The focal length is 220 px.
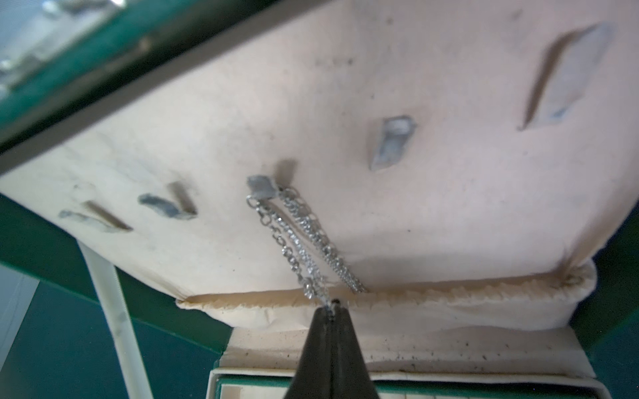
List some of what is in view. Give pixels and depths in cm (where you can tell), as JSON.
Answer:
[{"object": "small hook", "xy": [261, 185], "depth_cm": 7.0}, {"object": "jewelry chain", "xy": [296, 240]}]

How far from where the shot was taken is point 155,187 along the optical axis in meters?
0.071

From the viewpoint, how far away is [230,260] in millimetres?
106

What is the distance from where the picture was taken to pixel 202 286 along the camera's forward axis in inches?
5.16

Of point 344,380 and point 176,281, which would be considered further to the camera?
point 176,281

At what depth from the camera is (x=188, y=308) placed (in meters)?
0.149

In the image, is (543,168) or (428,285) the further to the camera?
(428,285)

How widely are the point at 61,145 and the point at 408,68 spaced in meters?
0.094

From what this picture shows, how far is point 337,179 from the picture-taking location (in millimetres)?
68

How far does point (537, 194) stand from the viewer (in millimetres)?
65

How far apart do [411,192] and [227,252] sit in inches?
3.19

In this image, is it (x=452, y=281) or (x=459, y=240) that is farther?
(x=452, y=281)

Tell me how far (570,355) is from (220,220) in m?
0.180

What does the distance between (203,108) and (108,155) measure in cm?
3.6

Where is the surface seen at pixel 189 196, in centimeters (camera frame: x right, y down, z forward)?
(-4.4, 0.0, 7.4)

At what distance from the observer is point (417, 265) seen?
98mm

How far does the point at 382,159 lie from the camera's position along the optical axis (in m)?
0.061

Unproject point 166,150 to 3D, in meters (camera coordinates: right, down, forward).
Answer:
(-0.043, -0.012, 0.062)
